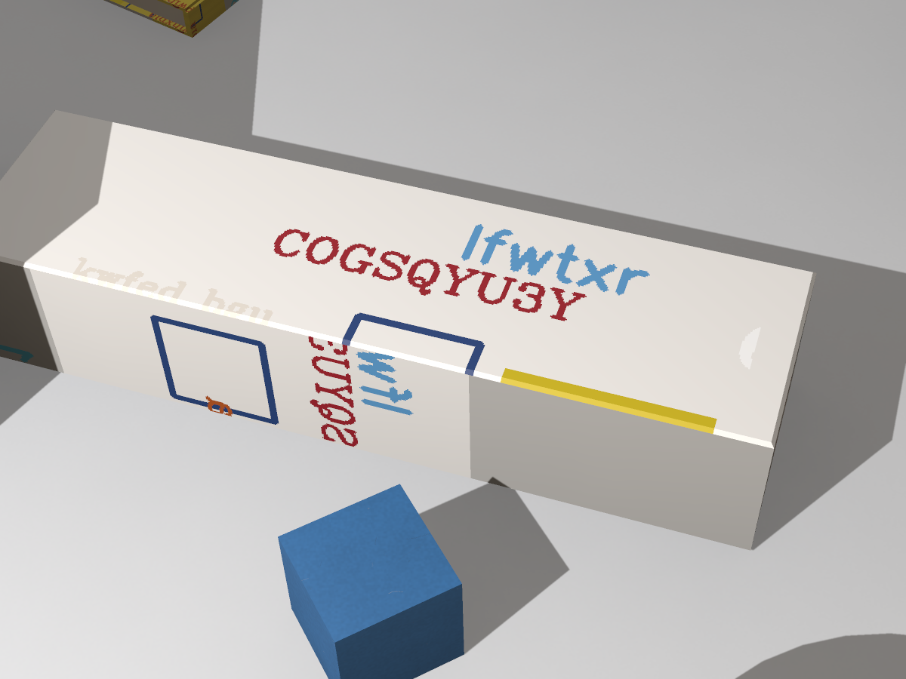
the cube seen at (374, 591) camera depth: 11.1 inches
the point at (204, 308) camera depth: 12.5 inches
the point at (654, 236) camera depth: 15.0 inches
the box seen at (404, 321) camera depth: 12.3 inches
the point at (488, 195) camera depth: 15.4 inches
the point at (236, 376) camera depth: 13.0 inches
